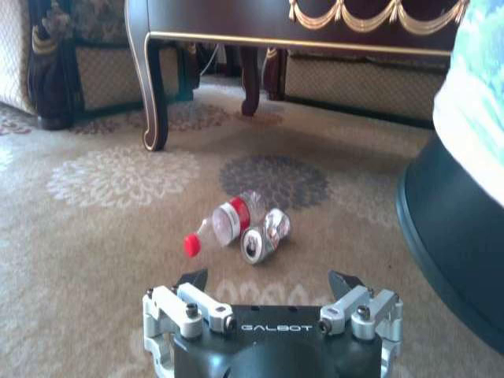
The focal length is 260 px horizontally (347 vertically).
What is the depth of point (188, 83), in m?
1.702
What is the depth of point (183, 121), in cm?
133.2
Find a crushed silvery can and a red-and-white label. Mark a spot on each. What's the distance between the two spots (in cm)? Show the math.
Crushed silvery can: at (260, 242), depth ≈ 50.5 cm
Red-and-white label: at (235, 209), depth ≈ 54.6 cm
Gap in the image plane ≈ 7.0 cm
Depth gap = 54.6 - 50.5 = 4.1 cm
Distance = sqrt(gap in the image plane^2 + depth gap^2) = sqrt(7.0^2 + 4.1^2) = 8.1 cm
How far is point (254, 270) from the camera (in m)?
0.499
